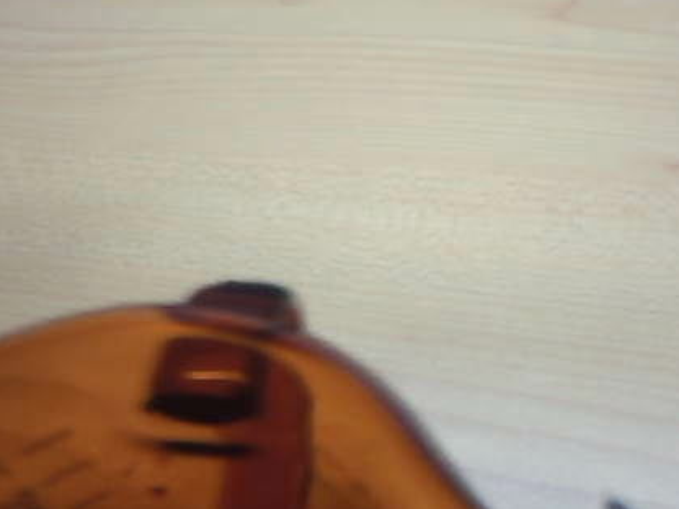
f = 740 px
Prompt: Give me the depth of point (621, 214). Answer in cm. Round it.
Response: 17

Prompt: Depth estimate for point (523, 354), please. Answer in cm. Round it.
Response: 14

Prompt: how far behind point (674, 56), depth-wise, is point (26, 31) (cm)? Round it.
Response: 5

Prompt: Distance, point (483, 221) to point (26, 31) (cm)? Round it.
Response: 18

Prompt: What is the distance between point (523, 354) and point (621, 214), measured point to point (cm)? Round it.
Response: 5

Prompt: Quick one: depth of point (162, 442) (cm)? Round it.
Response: 13

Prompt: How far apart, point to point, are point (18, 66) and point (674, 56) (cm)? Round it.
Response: 20

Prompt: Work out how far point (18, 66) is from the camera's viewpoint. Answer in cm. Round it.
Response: 24

